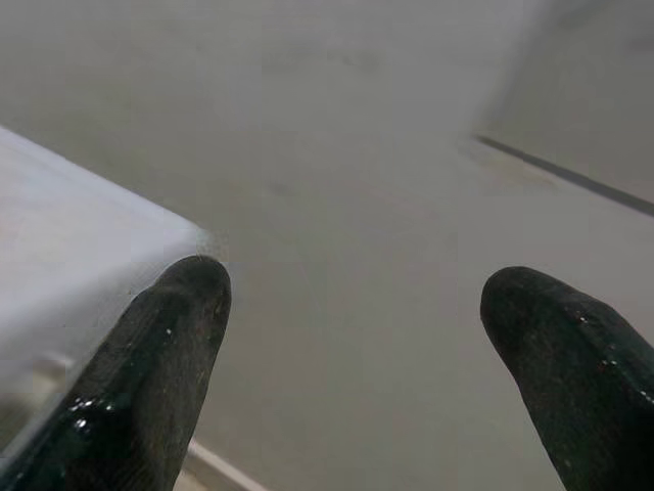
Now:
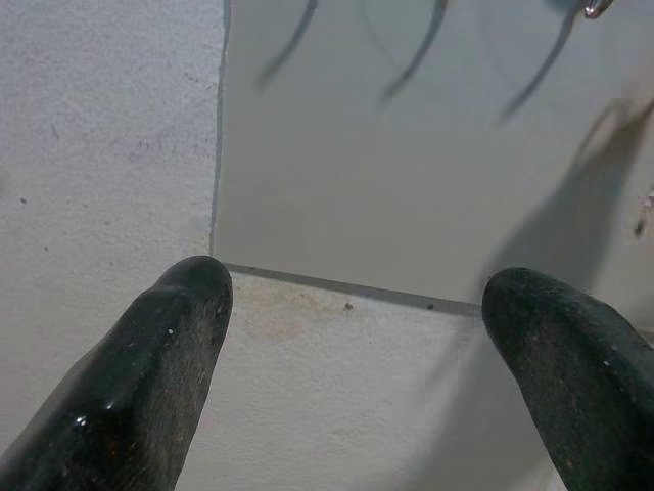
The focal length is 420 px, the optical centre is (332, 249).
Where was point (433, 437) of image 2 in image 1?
hidden
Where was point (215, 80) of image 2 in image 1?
[532, 28]
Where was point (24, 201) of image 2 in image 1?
[389, 76]
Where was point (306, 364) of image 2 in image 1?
[510, 218]
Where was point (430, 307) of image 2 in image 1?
[610, 197]
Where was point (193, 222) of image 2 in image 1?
[481, 109]
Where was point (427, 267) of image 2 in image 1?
[619, 169]
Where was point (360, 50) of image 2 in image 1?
[629, 24]
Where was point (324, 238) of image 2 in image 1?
[558, 135]
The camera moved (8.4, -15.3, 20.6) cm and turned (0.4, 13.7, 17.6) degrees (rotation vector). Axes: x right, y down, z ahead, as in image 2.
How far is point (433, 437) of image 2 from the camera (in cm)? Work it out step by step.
Same point in image 1: hidden, so can't triangulate
Depth by eye ≈ 31.2 cm
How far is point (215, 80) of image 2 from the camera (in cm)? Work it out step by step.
Same point in image 1: (532, 28)
Lens distortion: small
Without the rotation = (532, 28) rotated by (-0.4, -13.7, -17.6) degrees = (352, 13)
Parallax in x = 352 − 215 = 137 px
Pixels from centre = 352 − 332 = 20 px
Depth = (focal length × move right − pixels from centre × move ahead) ÷ parallax = (420 × 8.4 − 20 × 20.6) ÷ 137 = (3528 − 412) ÷ 137 = 3116 ÷ 137 = 22.7 cm
